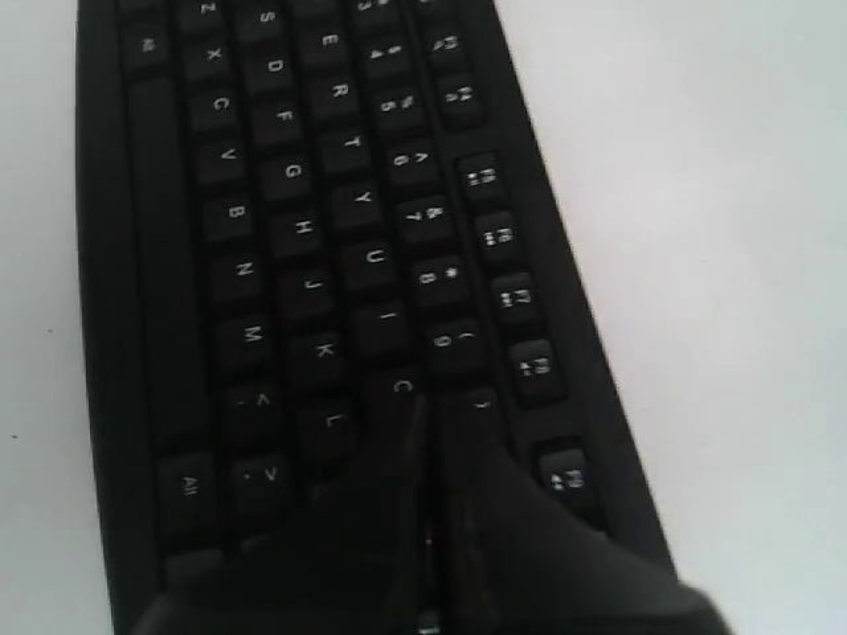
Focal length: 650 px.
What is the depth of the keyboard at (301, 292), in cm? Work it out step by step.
Actual span ≈ 14.4 cm
Endpoints: (84, 319), (572, 259)
Span in pixels = sqrt((572 - 84)^2 + (319 - 259)^2) = 492 px
Distance = focal length * actual span / span in pixels = 650 * 14.4 / 492 = 19.0 cm
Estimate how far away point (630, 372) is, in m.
0.190
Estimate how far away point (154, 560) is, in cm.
16.8
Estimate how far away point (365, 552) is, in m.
0.064
